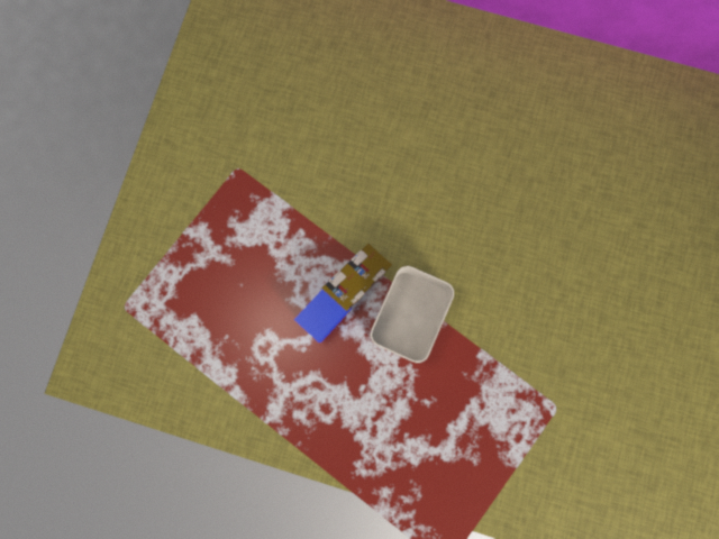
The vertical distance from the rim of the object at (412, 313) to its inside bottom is 6 cm.
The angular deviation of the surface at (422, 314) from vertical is 90°.
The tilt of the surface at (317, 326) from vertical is 90°.
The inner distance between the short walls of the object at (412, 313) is 13 cm.
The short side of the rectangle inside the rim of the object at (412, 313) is 9 cm.
